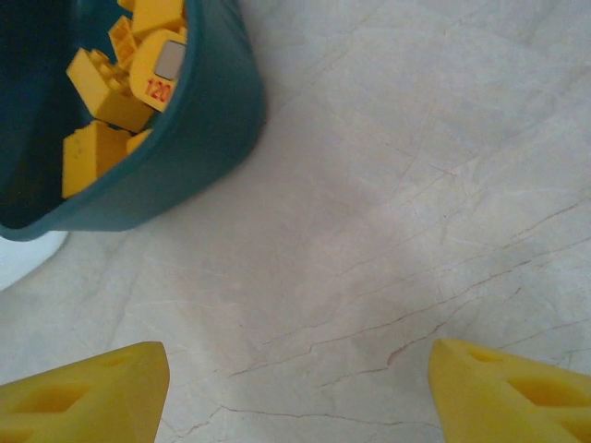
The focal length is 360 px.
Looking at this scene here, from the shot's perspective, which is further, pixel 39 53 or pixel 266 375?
pixel 39 53

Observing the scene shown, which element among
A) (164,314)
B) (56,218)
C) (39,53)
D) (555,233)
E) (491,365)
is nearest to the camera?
(491,365)

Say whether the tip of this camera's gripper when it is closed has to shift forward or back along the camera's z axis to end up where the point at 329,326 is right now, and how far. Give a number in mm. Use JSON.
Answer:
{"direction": "forward", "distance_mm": 66}

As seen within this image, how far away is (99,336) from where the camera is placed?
23.5 cm

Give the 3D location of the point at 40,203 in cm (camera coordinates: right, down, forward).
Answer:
(-14.5, -1.1, 20.7)

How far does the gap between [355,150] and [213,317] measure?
0.11m

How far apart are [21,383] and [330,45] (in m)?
0.17

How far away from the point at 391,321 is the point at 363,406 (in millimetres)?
37

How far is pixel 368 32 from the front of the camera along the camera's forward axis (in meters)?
0.17

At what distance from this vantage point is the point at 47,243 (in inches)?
9.55

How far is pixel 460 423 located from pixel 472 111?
4.45 inches

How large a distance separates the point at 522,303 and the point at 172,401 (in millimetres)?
178

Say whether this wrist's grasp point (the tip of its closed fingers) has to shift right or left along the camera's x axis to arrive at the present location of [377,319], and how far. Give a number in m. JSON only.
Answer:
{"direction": "right", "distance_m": 0.034}

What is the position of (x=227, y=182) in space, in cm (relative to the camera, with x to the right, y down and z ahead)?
(-3.4, -2.2, 19.7)

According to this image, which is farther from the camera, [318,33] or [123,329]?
[123,329]

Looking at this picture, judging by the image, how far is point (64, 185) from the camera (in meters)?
0.21

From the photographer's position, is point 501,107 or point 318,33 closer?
point 501,107

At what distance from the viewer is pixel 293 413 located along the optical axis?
0.16 metres

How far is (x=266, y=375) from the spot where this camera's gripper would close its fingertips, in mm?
88

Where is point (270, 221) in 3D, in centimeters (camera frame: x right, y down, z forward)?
(-1.0, 0.0, 18.1)

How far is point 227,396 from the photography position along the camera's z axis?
181 mm

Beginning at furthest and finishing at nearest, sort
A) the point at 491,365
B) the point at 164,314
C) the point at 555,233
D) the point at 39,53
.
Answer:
the point at 39,53, the point at 164,314, the point at 555,233, the point at 491,365

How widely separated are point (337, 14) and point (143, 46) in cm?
10.2

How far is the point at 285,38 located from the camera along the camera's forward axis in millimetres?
189

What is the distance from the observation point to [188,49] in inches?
4.99

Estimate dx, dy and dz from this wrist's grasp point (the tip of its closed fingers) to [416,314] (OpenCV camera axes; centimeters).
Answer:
(4.8, 0.1, 4.9)

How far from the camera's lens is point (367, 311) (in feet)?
0.50
